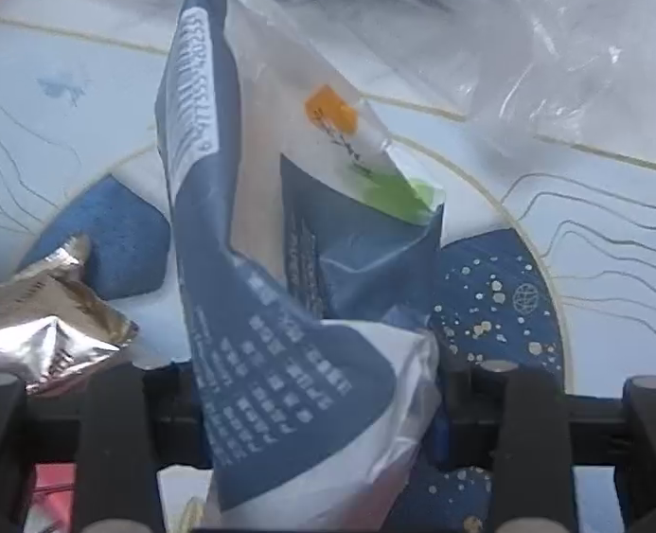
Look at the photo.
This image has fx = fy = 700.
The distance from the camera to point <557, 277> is 288 millimeters.
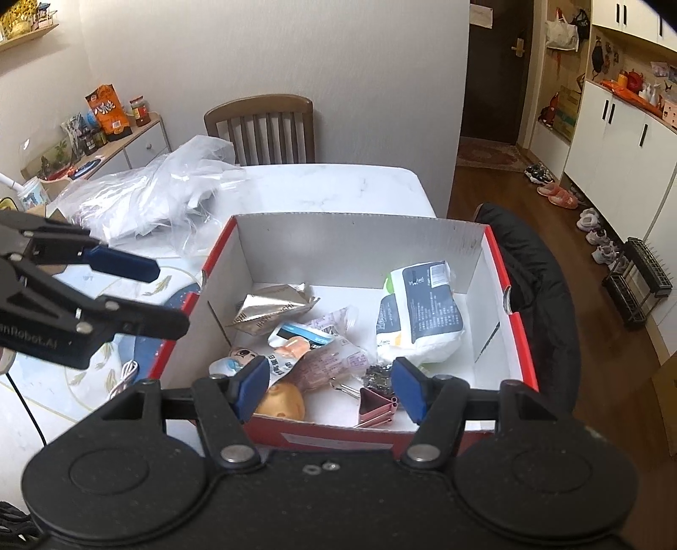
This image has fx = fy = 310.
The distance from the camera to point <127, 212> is 459 millimeters.
